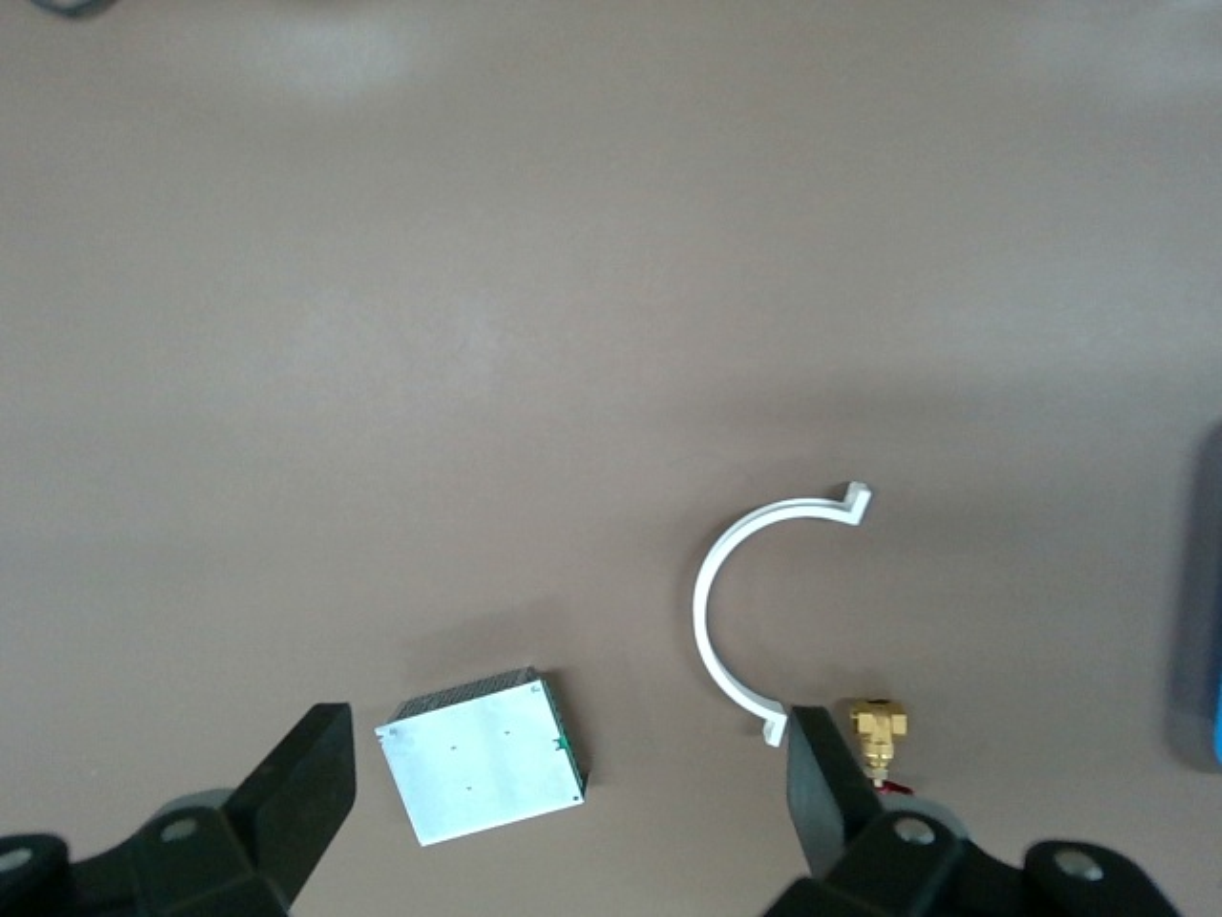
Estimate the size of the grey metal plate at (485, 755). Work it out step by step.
Actual span: about 13.4 cm
Opposite edges: (393, 780), (566, 731)
Apparent span = sqrt((566 - 393)^2 + (780 - 731)^2) = 180 px
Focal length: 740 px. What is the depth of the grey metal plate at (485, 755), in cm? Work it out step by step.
Depth = focal length * actual span / apparent span = 740 * 13.4 / 180 = 55.1 cm
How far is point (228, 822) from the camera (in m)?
0.113
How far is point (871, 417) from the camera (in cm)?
52.5
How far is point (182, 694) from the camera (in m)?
0.581
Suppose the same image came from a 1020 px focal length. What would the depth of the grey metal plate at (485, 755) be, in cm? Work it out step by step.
Depth = focal length * actual span / apparent span = 1020 * 13.4 / 180 = 75.9 cm
